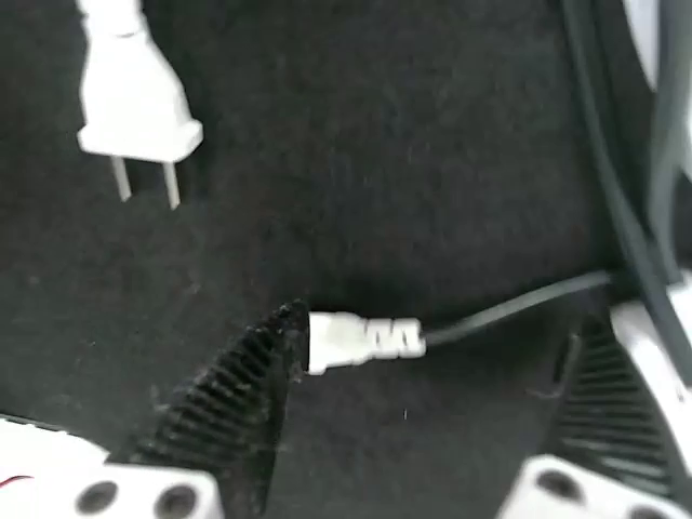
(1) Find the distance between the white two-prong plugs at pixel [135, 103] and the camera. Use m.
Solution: 0.103 metres from the camera.
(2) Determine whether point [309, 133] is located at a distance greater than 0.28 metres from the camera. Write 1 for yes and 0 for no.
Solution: 0
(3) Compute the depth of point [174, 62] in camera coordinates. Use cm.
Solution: Close to 11.2 centimetres.
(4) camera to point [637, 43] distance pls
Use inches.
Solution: The depth is 3.7 inches.
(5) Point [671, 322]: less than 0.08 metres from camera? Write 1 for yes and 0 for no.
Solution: 0
